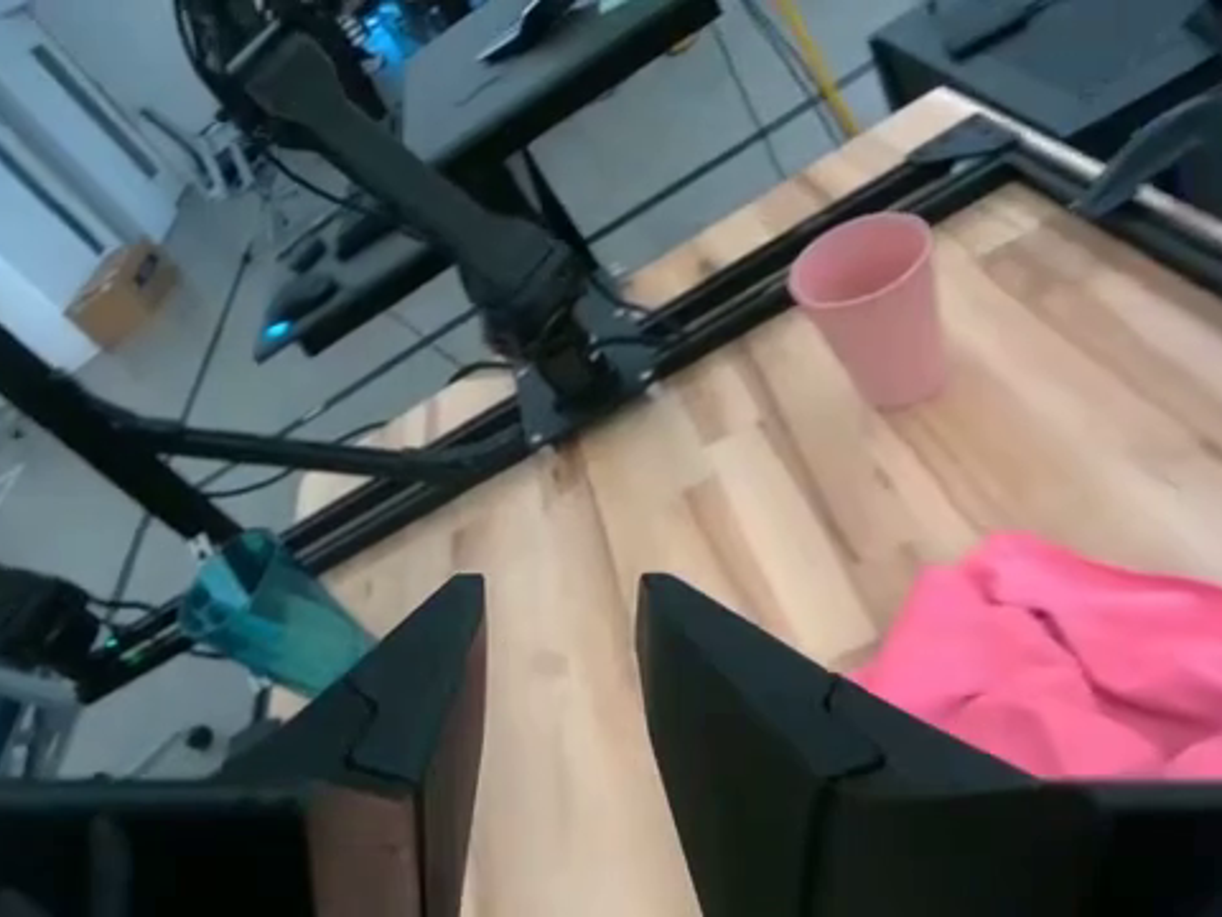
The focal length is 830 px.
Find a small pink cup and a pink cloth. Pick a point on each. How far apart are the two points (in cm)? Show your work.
Small pink cup: pixel (884, 327), depth: about 49.0 cm
Pink cloth: pixel (1108, 673), depth: about 36.5 cm
Offset across the image: about 18.1 cm
Depth offset = 49.0 - 36.5 = 12.5 cm
Total distance = sqrt(offset across the image^2 + depth offset^2) = sqrt(18.1^2 + 12.5^2) = 22.0 cm
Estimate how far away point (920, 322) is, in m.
0.492
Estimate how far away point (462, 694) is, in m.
0.075
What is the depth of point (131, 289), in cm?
479.3
